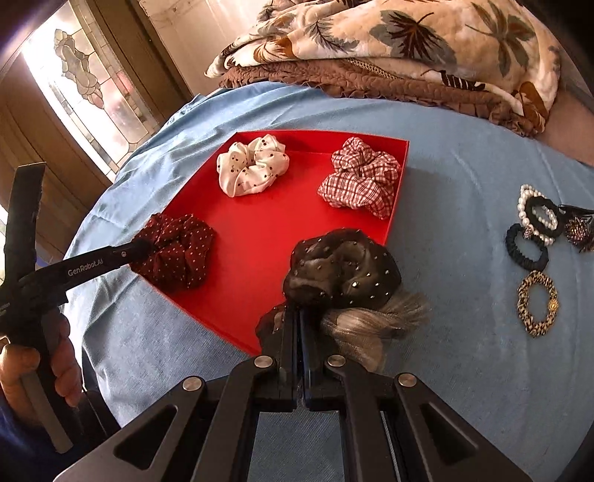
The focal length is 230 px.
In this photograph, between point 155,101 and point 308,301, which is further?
point 155,101

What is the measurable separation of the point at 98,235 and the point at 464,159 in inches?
24.77

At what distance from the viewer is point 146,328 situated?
192 mm

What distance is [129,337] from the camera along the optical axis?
0.189 metres

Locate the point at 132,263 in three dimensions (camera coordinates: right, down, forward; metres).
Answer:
(-0.154, 0.007, 0.180)

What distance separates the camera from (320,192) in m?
0.207

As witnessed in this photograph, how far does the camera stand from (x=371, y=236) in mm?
184

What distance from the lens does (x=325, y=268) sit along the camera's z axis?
105 mm

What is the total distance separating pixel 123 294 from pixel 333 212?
0.869ft

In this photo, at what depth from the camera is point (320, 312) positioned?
0.343 feet

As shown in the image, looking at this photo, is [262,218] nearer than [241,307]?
No

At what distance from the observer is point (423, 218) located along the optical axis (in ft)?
0.598

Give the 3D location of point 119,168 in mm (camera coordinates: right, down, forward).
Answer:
(-775, -393, 741)

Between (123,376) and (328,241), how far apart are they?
0.801 ft

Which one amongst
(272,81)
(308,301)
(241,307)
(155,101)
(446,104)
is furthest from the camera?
(155,101)

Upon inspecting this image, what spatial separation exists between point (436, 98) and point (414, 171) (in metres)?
0.233

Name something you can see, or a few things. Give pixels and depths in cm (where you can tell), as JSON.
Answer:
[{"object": "leaf-print blanket", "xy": [390, 44]}, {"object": "maroon dotted scrunchie", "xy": [178, 252], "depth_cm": 19.3}, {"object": "gold chain bracelet", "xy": [536, 302]}, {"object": "stained-glass window", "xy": [81, 77]}, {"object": "red tray", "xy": [259, 230], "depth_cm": 21.9}, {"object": "dark studded scrunchie", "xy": [342, 267], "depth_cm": 10.7}]

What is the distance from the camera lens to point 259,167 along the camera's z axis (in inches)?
9.36
